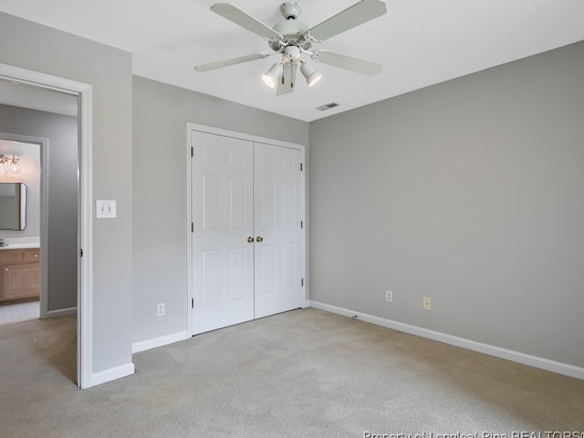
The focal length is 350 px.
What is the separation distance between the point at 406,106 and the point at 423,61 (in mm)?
740

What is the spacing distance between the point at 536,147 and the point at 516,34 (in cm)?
84

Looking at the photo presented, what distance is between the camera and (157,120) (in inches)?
123

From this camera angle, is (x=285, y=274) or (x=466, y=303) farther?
(x=285, y=274)

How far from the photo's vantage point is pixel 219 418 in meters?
2.00

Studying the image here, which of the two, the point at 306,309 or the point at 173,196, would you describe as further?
the point at 306,309

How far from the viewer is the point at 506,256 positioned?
2.87 meters

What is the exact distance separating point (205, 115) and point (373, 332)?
2724 millimetres

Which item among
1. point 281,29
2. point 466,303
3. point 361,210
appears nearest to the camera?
point 281,29

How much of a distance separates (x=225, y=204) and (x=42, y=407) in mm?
2192

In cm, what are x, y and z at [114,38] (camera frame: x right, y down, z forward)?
(-122, -124, 239)

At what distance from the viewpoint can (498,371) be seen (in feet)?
8.69

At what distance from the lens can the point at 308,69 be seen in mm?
2194

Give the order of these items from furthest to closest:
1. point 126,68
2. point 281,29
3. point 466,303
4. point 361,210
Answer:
point 361,210
point 466,303
point 126,68
point 281,29

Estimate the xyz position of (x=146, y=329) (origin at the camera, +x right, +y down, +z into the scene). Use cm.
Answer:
(-128, 97, 303)

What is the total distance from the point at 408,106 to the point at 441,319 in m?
2.07

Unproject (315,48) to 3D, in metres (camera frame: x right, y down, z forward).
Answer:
(0.17, -1.25, 2.58)

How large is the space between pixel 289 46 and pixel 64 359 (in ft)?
9.66

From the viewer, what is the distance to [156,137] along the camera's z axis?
312 cm

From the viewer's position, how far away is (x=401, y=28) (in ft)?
7.56

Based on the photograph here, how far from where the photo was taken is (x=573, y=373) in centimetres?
254

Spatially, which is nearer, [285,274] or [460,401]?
[460,401]

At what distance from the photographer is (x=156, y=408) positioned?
2089mm
